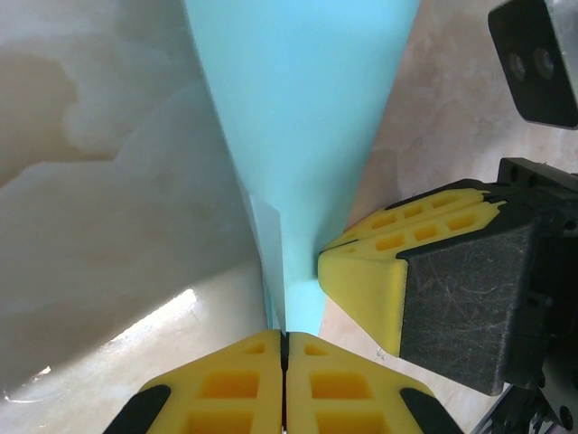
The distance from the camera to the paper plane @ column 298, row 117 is 12.1 centimetres.
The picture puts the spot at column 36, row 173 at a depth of 8.2 centimetres.
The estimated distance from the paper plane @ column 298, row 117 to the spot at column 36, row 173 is 7.8 centimetres.
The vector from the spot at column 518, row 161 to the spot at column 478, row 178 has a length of 6.1 centimetres.
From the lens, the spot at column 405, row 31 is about 14.2 centimetres away.
